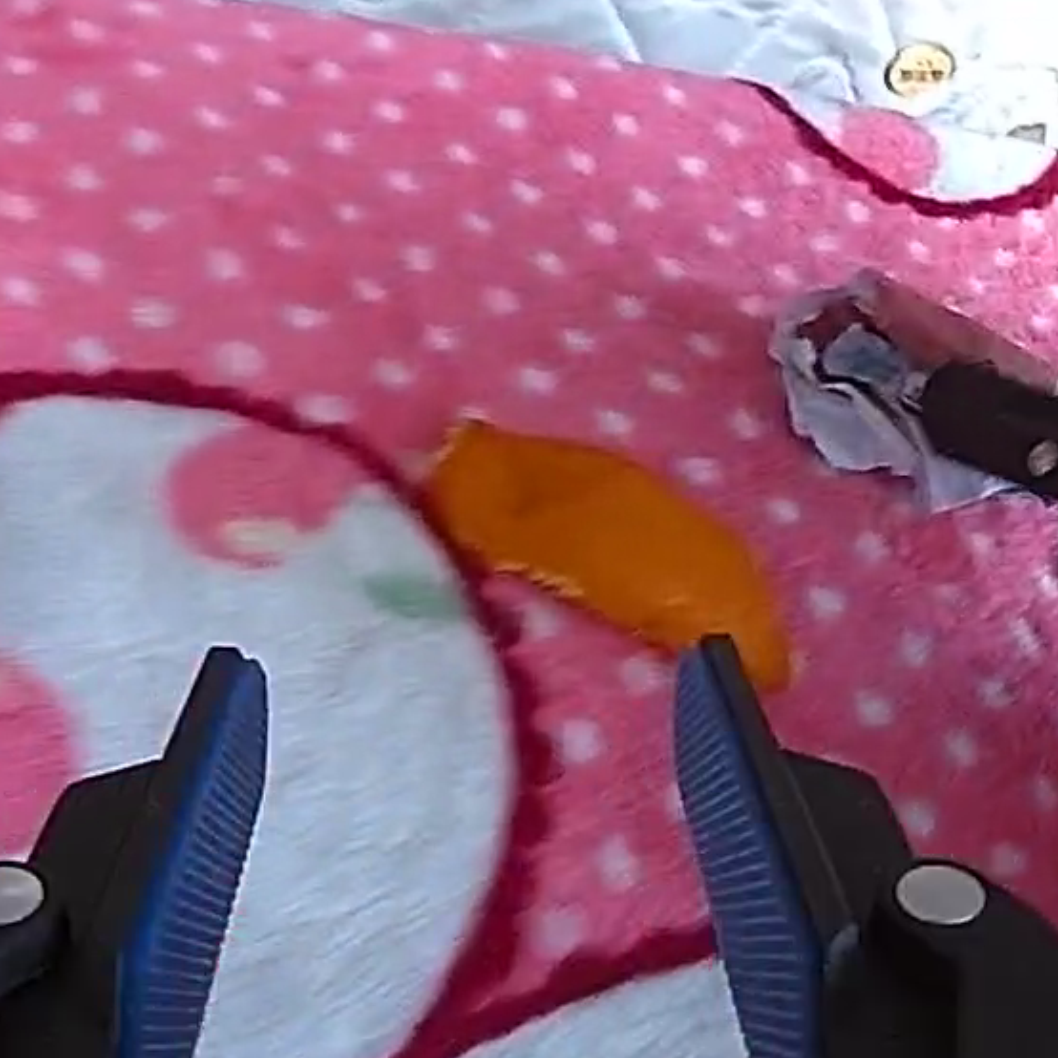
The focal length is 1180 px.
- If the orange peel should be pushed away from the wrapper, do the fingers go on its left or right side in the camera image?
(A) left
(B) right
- B
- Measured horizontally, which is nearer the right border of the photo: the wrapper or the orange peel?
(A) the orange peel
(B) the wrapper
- B
